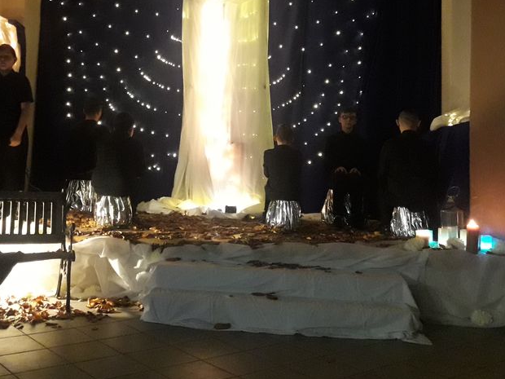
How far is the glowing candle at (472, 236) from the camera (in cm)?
461.4
